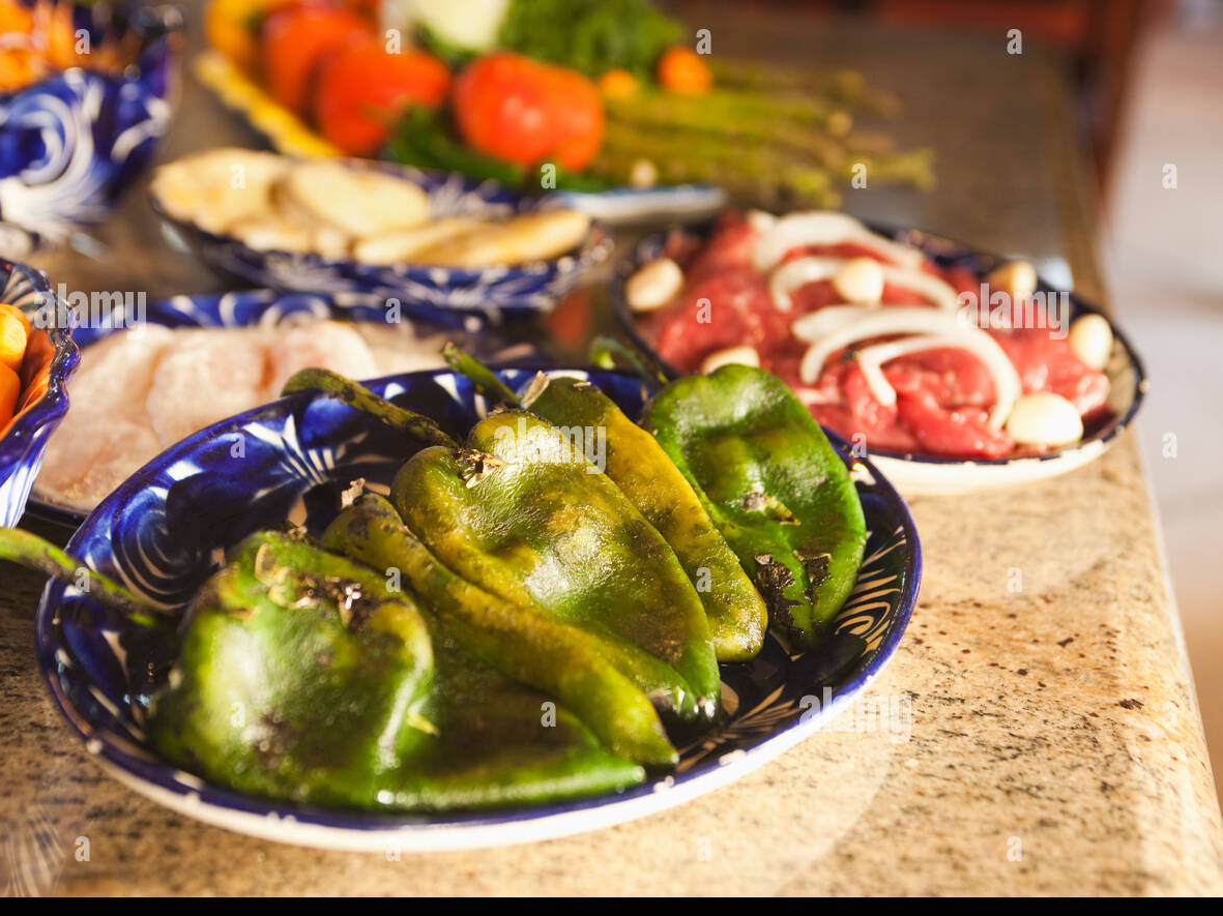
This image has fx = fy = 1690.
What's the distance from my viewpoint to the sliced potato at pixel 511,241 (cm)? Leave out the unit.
73.9
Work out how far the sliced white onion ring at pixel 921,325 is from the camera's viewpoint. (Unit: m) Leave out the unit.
0.650
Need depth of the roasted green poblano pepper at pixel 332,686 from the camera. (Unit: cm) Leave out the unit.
45.3
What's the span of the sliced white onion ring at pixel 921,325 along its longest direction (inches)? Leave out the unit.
3.4
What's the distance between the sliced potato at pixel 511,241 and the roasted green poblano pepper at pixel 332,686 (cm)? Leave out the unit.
33.1
